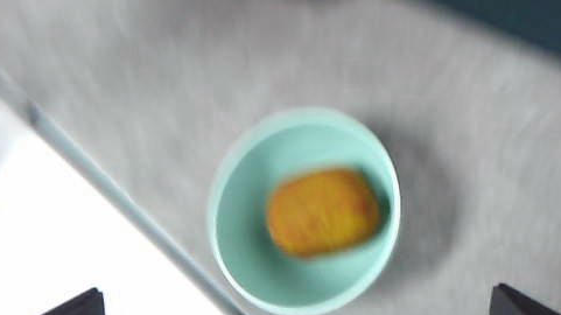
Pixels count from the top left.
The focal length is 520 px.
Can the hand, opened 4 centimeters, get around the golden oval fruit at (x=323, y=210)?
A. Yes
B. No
B.
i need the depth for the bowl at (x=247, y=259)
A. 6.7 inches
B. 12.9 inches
B.
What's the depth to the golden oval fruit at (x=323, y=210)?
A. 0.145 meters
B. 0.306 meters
B.
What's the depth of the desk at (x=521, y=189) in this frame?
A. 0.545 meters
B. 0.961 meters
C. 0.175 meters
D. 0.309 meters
D.
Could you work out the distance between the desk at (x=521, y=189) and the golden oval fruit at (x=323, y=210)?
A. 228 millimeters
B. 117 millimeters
B.
